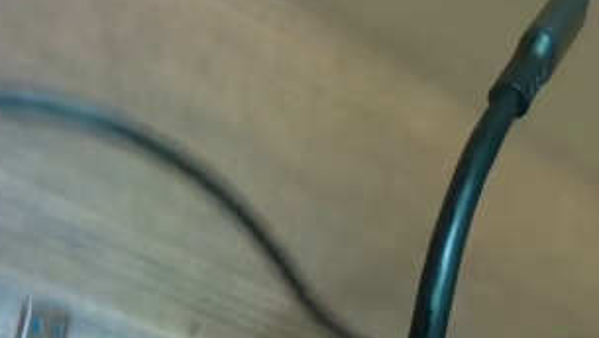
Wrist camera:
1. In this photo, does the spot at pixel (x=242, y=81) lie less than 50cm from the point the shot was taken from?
yep
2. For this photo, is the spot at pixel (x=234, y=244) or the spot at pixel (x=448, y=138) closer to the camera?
the spot at pixel (x=234, y=244)
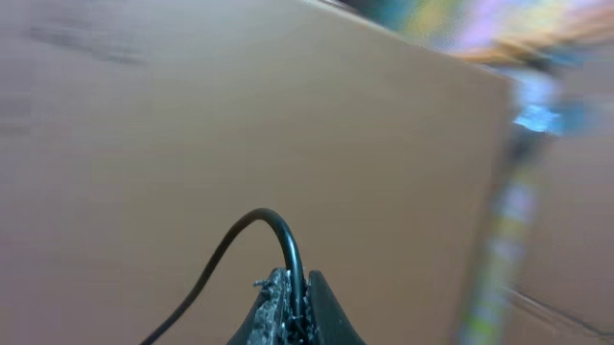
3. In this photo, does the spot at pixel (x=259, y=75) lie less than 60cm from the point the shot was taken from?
yep
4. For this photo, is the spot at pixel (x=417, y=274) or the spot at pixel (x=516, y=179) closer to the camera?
the spot at pixel (x=417, y=274)
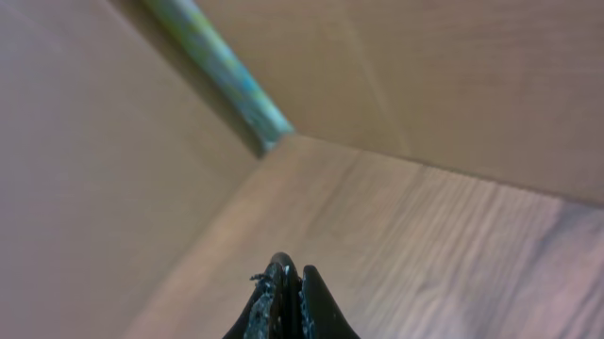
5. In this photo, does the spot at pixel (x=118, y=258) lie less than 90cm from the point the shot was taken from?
yep
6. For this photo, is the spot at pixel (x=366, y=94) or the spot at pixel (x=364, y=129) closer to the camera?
the spot at pixel (x=366, y=94)
